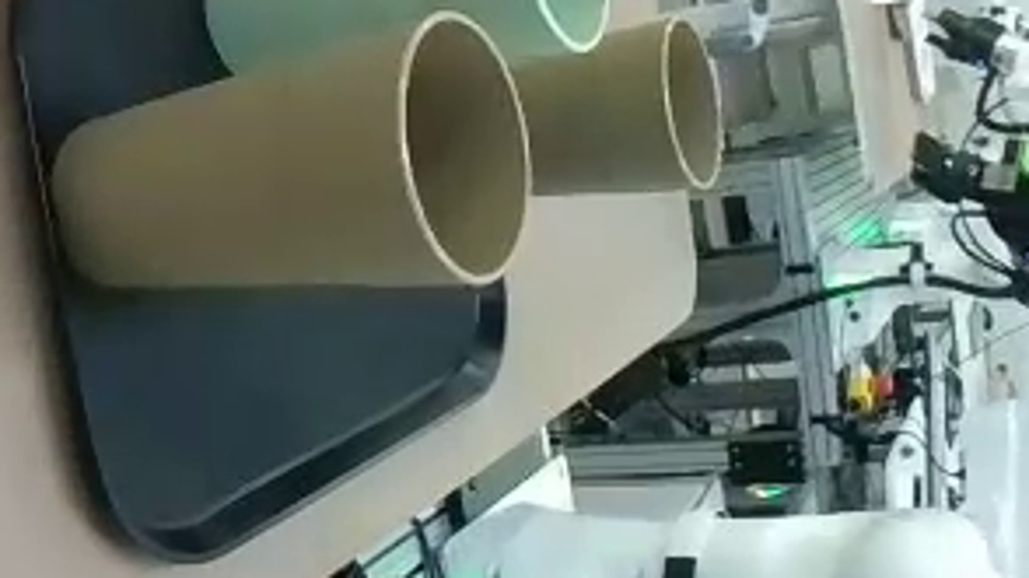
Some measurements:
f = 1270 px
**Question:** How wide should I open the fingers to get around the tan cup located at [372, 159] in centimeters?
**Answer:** approximately 7.1 cm

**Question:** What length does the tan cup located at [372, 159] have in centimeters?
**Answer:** approximately 16.7 cm

